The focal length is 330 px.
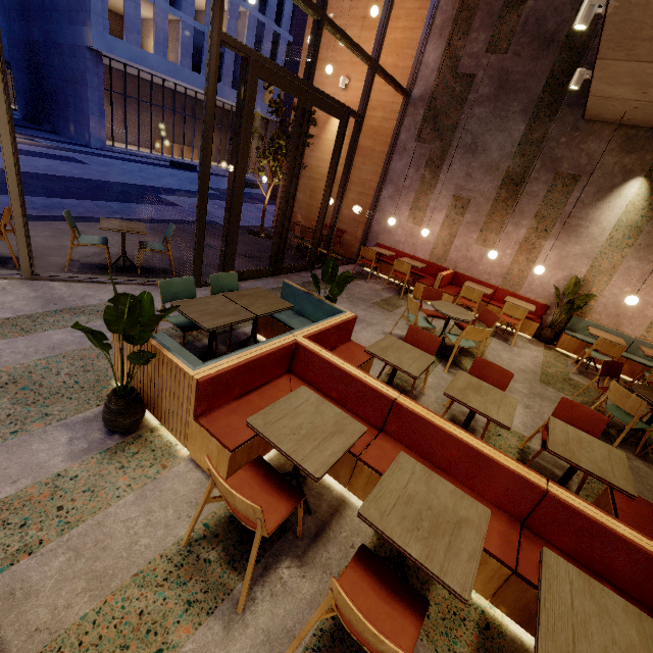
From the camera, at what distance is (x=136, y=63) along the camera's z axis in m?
23.0

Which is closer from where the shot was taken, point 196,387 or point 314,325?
point 196,387

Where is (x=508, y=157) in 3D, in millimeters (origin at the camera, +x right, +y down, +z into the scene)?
(4314, -4000, 7734)

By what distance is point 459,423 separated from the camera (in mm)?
4105

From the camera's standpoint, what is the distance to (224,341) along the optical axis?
4469 millimetres

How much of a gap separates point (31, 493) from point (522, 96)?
1034 cm

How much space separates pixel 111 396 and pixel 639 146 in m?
9.78

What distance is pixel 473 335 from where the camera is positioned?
5.05 metres

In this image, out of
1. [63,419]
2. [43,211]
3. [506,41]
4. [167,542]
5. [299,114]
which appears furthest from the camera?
[43,211]

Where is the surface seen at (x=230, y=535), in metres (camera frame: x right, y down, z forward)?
(-0.67, 1.46, 2.28)

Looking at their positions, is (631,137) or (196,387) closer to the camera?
(196,387)

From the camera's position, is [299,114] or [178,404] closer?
[178,404]

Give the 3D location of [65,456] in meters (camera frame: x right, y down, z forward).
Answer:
(-1.99, 0.99, 2.49)

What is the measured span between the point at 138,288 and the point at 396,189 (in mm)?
7321

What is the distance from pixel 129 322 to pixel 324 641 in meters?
2.36

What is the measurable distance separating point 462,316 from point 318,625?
15.3 ft

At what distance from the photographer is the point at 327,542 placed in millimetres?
2402

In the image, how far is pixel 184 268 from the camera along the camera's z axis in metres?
6.43

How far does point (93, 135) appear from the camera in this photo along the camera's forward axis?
2366 centimetres

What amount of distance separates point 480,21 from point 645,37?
5183mm

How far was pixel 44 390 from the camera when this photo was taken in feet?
9.83

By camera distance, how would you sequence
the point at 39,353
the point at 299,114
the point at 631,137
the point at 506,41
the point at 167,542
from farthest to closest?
the point at 506,41 → the point at 631,137 → the point at 299,114 → the point at 39,353 → the point at 167,542

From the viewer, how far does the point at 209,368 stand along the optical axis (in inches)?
101
